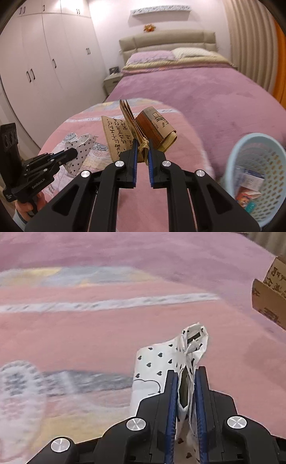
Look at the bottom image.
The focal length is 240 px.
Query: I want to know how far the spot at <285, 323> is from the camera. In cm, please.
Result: Close to 16.8 cm.
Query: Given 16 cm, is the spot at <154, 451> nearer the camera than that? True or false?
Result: true
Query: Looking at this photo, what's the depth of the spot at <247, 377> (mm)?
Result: I'd estimate 251 mm.
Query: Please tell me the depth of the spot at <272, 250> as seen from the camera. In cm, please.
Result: It's roughly 193.2 cm from the lens.
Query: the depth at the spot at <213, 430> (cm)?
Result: Around 7.6 cm.
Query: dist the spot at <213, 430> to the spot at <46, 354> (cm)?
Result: About 20.5 cm apart.
